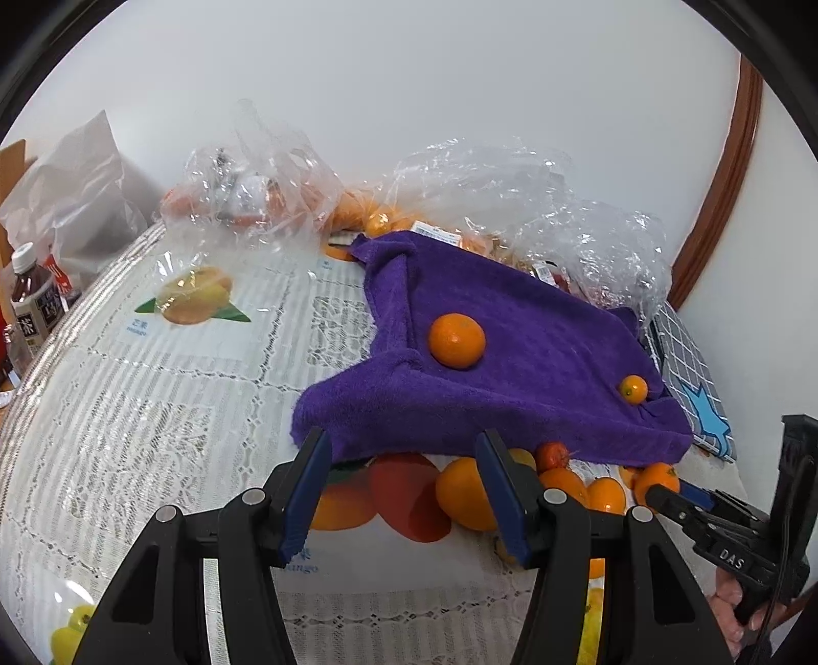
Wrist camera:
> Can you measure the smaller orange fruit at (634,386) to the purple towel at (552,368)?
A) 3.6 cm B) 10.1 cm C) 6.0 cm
B
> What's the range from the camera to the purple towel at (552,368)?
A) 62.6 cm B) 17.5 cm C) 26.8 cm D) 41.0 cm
C
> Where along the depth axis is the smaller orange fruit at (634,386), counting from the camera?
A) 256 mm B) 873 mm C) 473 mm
A
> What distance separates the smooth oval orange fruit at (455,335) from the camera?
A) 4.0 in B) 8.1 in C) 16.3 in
B
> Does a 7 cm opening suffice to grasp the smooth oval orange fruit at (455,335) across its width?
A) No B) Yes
B
